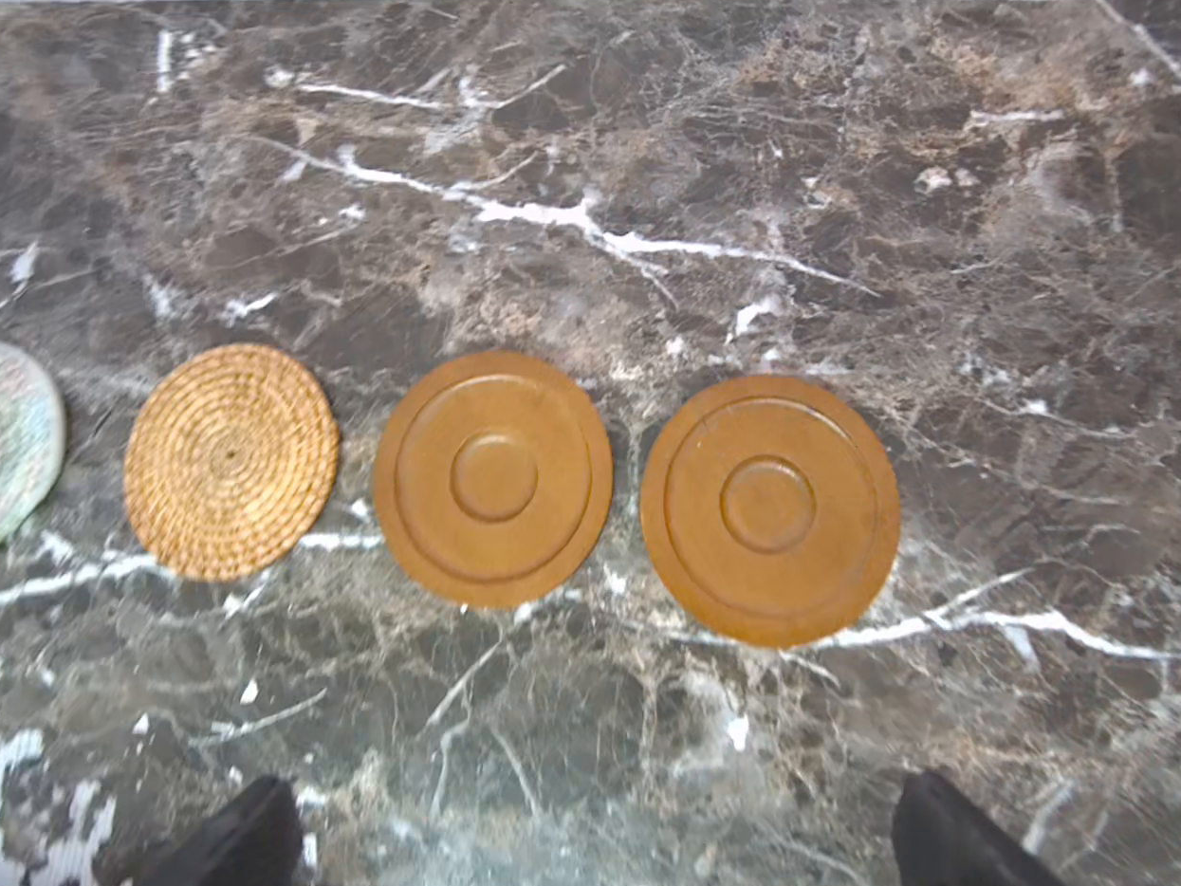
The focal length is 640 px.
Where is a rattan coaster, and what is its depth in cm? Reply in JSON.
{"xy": [232, 442], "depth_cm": 30.8}
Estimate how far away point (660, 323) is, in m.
0.305
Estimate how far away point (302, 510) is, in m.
0.298
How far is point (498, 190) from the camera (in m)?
0.326
